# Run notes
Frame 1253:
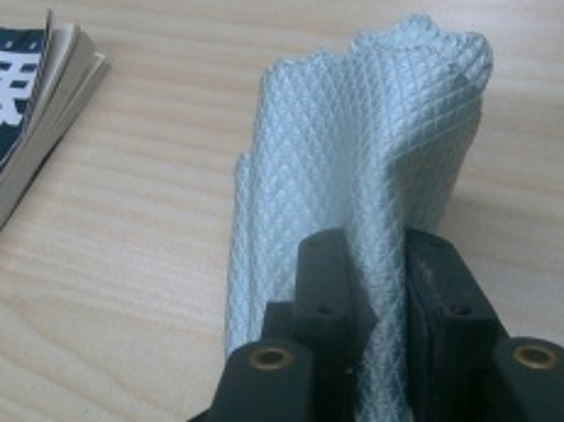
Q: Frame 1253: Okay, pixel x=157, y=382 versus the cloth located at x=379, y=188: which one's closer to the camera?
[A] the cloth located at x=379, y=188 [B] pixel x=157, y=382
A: A
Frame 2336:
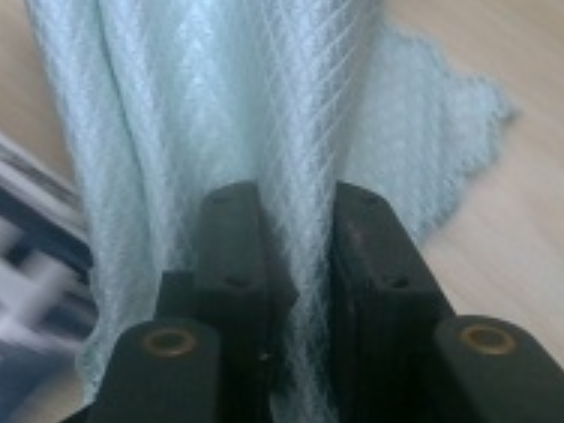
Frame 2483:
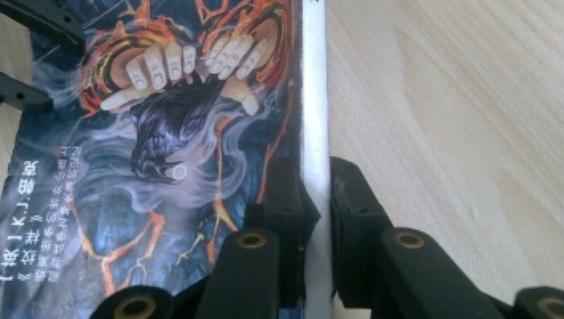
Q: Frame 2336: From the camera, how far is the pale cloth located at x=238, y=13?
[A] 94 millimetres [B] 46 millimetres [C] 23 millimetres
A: A
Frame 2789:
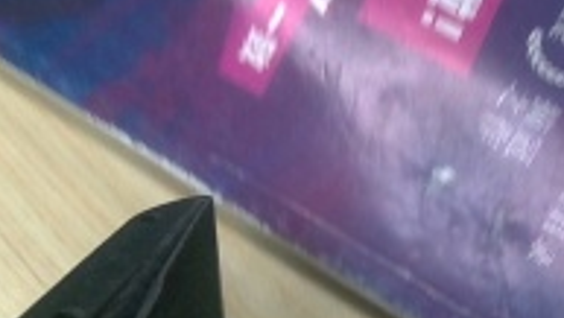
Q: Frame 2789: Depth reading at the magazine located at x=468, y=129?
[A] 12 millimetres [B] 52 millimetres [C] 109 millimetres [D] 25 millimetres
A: C
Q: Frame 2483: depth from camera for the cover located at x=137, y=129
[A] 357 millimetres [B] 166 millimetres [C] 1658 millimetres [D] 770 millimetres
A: B
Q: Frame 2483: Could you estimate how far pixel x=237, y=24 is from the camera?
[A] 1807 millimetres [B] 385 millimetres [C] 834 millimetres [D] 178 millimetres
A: D
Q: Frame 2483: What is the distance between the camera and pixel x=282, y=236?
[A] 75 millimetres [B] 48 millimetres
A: A
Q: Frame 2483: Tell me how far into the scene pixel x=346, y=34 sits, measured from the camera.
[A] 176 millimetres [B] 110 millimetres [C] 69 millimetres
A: A
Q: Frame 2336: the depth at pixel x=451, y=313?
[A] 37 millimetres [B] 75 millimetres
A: B
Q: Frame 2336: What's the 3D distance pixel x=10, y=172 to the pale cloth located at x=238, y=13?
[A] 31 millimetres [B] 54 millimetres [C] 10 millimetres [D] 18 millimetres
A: B
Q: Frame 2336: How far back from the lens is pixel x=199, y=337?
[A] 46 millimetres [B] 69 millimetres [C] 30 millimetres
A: B
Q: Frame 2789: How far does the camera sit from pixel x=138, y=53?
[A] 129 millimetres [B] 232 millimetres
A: A
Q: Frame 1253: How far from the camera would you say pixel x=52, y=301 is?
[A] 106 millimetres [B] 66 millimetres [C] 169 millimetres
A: C
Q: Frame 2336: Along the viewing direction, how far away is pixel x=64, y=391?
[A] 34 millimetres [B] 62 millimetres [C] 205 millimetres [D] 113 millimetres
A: D
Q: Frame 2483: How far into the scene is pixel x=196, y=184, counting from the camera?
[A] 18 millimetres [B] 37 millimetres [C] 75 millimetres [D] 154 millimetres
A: D
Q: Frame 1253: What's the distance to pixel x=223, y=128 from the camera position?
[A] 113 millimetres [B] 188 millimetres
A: B
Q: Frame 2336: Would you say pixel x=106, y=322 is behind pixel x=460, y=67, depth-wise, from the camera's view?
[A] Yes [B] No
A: B
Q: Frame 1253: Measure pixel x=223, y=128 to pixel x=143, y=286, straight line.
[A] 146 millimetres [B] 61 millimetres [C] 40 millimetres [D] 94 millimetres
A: B
